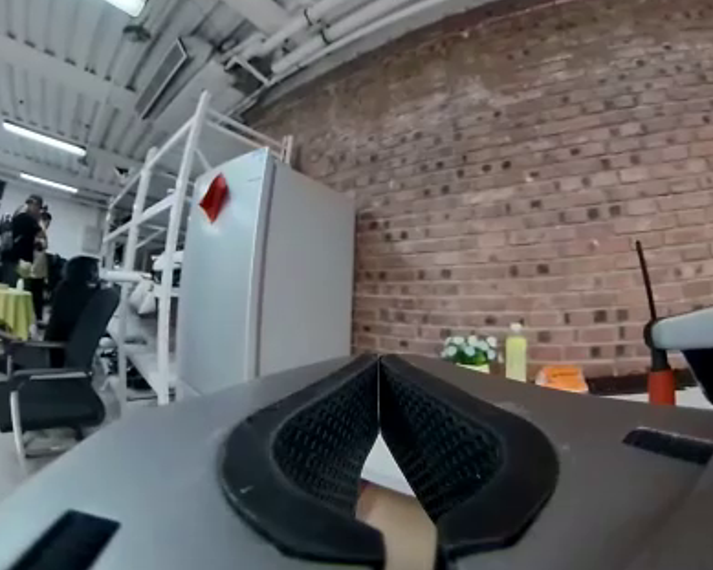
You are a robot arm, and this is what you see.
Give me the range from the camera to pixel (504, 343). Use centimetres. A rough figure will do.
It's 91 centimetres away.

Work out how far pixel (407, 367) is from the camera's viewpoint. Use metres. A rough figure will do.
It's roughly 0.11 metres from the lens.

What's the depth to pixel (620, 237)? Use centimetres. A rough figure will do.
Pixel (620, 237) sits about 69 centimetres away.

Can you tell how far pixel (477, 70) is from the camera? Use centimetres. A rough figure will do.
That's 94 centimetres.

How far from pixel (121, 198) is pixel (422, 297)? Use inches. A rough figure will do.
That's roughly 126 inches.

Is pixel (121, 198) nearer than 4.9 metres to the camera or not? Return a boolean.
True

